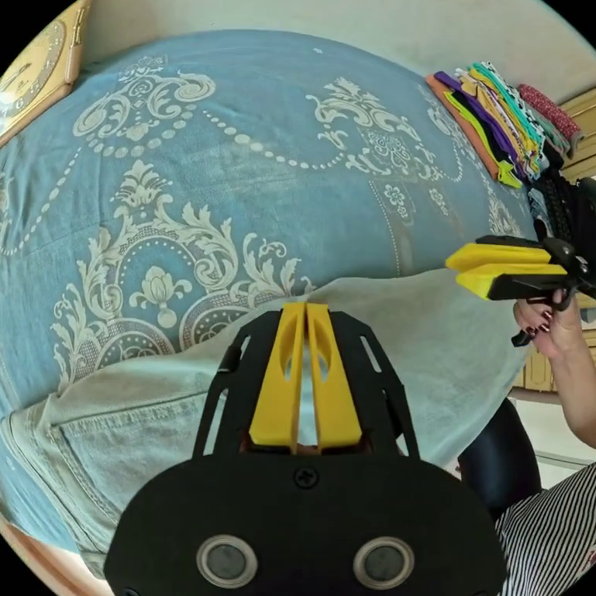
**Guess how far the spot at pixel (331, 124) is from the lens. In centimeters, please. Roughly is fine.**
29

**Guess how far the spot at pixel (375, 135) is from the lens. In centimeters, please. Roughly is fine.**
31

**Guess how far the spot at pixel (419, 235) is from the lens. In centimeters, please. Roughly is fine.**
30

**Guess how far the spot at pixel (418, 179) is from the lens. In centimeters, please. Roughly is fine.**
33

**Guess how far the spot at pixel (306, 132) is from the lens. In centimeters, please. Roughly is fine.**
27

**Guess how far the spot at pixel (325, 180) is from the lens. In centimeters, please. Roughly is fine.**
27

